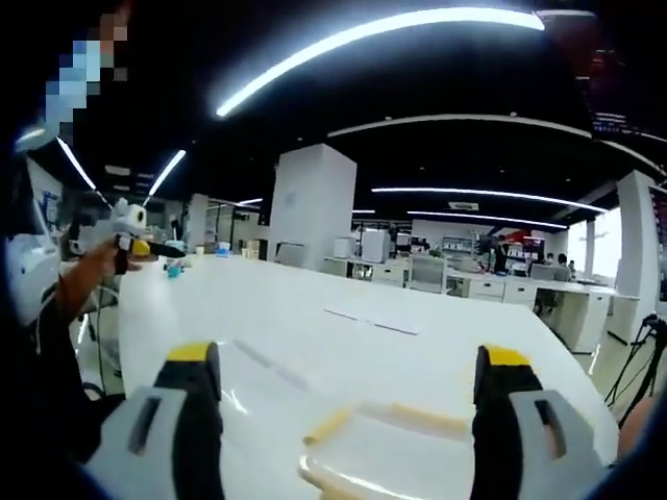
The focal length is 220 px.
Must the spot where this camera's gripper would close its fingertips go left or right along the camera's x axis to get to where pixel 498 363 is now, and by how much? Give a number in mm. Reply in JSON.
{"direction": "right", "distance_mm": 59}

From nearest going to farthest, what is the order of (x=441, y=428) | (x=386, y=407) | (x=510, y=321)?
(x=441, y=428) → (x=386, y=407) → (x=510, y=321)

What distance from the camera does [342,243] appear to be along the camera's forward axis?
312.1 centimetres

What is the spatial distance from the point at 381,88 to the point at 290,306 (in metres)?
2.53

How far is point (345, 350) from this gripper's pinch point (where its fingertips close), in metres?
0.32

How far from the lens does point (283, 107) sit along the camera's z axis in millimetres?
2480

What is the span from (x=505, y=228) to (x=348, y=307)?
6648 millimetres

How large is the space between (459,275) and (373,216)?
14.192 ft

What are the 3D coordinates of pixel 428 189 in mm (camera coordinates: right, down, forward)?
(2044, -1566, 4930)

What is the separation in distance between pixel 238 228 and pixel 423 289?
17.878ft

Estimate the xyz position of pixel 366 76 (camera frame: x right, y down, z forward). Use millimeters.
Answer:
(233, -1939, 1824)

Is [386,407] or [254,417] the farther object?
[386,407]

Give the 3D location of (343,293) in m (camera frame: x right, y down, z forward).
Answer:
(-0.007, 0.171, 0.925)

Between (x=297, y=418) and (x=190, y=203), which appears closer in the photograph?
(x=297, y=418)

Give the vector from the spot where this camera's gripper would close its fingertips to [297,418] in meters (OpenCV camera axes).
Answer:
(-0.068, 0.142, 0.076)

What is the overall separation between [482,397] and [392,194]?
6.01 m

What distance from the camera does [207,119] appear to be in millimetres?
2522

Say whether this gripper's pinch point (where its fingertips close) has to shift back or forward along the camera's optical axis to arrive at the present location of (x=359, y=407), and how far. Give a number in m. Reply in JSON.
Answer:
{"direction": "forward", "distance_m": 0.108}

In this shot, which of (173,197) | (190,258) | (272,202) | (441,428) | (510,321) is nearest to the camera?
(441,428)

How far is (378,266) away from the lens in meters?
2.66

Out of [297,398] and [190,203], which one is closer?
[297,398]

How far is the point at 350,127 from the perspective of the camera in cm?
292.9

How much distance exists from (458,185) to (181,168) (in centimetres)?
697.9

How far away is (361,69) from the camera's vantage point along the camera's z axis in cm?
171.1

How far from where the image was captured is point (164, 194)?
4896mm

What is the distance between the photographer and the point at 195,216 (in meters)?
5.48

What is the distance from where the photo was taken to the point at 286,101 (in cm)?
233.2
